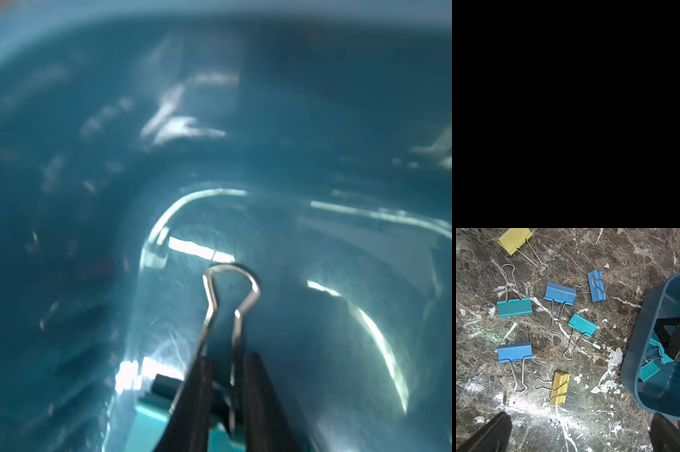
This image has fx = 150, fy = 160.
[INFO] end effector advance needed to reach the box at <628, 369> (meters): 0.15
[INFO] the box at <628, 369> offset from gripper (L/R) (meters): right: 0.09
